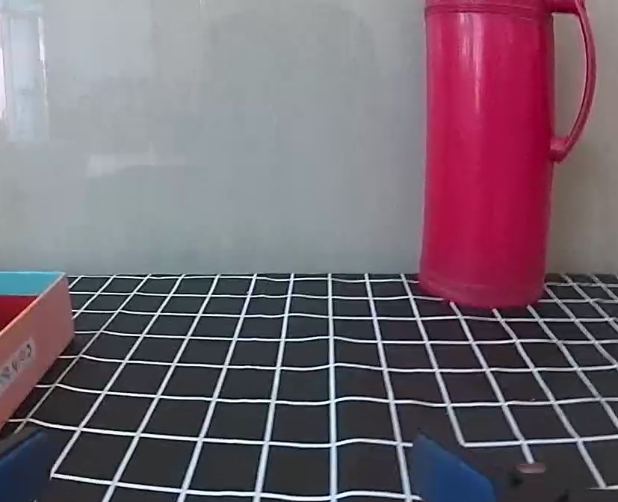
The range from the camera to the point at <11, 94> is 58.1cm.
In camera coordinates, the point at <113, 363> has a depth of 39.9cm.
The depth at the point at <234, 477> is 27.8cm.
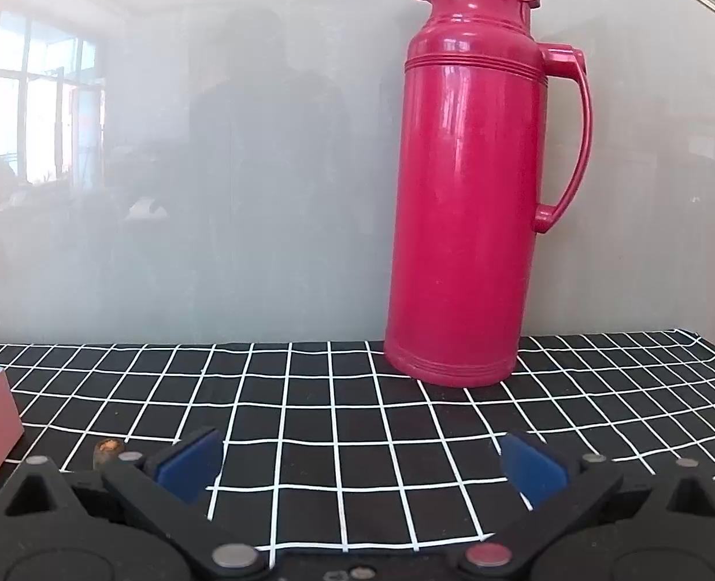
The range from the camera to the point at <239, 49> is 37.8cm.
In camera coordinates, the point at <359, 545> has a depth of 20.2cm.
The depth at the point at <577, 393> is 35.8cm.
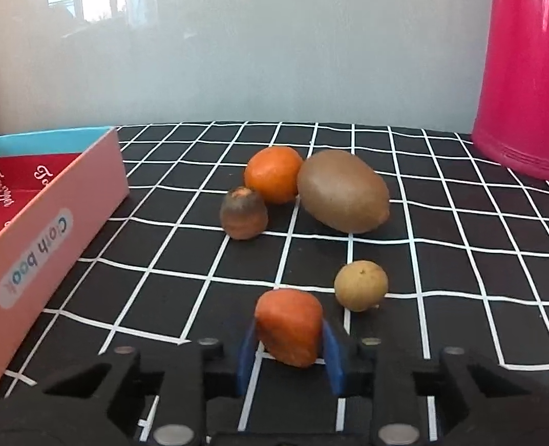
The range from the camera to the point at <148, 27> is 41.0cm.
In camera coordinates, the point at <462, 179> has a depth of 30.0cm.
The depth at the point at <455, 91> is 39.0cm.
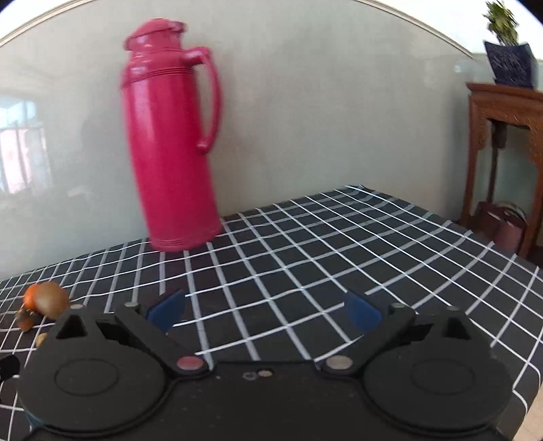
The range from the camera to the point at <76, 125> is 35.0cm.
In camera coordinates, the point at <65, 107> has a depth of 32.6cm.
The depth at the point at <404, 39> is 51.6cm.
